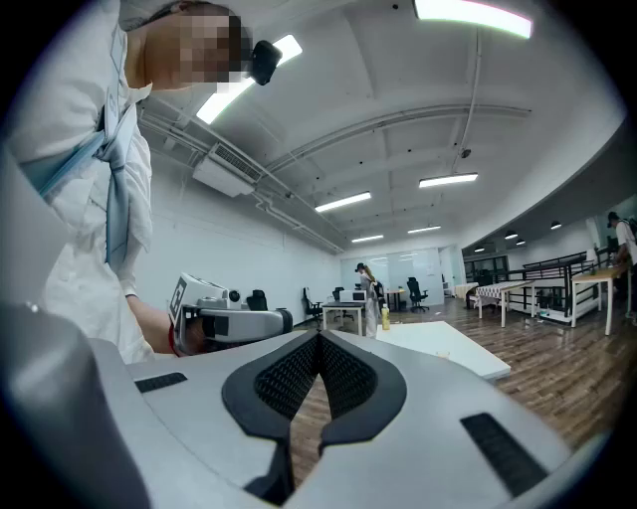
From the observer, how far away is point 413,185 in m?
3.358

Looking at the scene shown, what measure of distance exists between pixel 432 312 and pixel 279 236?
5033 millimetres

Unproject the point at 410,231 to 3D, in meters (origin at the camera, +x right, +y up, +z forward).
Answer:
(3.175, 0.891, 4.728)

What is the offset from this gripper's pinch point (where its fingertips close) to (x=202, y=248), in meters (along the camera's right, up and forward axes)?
(-1.793, 0.186, 1.862)

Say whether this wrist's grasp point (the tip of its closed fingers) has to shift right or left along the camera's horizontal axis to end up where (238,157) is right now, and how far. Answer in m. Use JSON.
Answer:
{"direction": "left", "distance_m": 1.112}

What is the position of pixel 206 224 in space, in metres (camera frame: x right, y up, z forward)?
(-1.815, 0.523, 2.053)

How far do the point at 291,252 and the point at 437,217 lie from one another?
587.1cm

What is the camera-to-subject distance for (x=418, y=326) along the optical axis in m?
1.001

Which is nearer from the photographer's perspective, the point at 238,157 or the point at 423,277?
the point at 238,157

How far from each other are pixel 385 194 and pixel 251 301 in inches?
167.48

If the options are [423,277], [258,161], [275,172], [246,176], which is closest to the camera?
[246,176]

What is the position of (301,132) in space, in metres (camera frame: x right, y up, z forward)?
(-0.267, 1.804, 1.807)

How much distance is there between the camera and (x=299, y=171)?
9.476 ft

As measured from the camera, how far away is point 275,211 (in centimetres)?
279.6

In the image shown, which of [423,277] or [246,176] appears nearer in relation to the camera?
[246,176]

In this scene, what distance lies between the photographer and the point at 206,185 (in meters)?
2.052

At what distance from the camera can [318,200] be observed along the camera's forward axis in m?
4.067

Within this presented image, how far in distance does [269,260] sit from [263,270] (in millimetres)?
282

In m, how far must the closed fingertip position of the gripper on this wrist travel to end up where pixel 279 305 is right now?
3.505

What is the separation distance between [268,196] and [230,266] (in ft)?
4.879

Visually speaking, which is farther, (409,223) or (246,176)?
(409,223)

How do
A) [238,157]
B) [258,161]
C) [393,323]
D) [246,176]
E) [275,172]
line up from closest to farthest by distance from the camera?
[238,157] → [246,176] → [258,161] → [275,172] → [393,323]

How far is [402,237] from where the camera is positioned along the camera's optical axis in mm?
5691

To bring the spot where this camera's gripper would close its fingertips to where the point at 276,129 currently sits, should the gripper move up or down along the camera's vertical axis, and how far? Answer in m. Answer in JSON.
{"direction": "up", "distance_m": 1.861}

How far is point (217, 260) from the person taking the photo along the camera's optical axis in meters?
2.172

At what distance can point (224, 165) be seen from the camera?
170.6cm

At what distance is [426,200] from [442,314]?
351.9cm
